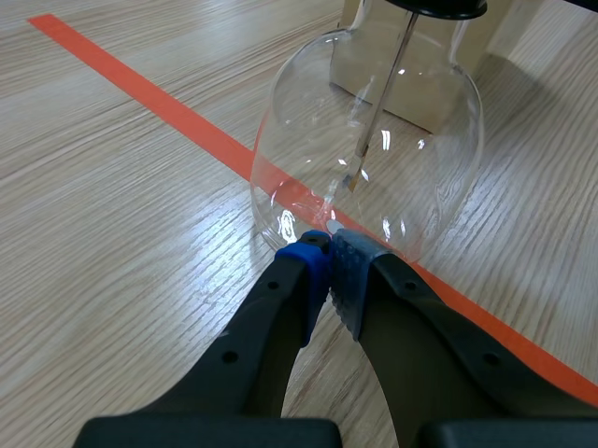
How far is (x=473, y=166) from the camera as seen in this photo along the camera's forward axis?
24.7 cm

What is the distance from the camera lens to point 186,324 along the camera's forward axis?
0.156 m

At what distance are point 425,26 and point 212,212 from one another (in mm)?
129

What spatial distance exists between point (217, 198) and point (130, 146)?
0.211 ft

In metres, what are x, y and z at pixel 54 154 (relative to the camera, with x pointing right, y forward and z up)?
(-0.137, 0.200, 0.043)

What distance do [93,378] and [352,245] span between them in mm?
111

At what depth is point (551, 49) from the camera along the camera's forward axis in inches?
15.01

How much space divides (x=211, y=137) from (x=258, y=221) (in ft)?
0.236

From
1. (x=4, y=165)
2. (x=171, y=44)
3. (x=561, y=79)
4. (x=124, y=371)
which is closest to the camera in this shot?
(x=124, y=371)

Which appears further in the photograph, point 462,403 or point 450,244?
point 450,244

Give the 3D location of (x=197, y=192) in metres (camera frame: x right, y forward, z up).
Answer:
(-0.057, 0.198, 0.021)

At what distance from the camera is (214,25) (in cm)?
30.9

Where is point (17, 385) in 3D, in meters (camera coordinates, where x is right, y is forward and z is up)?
(-0.105, 0.134, -0.057)

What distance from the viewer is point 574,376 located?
0.544ft

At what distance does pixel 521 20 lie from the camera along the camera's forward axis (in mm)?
265

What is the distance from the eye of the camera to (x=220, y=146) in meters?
0.222

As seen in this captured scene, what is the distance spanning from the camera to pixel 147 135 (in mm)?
219

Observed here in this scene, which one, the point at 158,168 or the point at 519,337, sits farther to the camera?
the point at 158,168

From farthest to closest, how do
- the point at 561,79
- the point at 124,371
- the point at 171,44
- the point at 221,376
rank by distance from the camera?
the point at 561,79, the point at 171,44, the point at 124,371, the point at 221,376

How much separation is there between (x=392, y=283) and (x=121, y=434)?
66mm

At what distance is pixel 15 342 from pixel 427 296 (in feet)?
0.508

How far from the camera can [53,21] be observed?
0.920 ft

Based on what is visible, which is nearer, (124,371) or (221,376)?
(221,376)
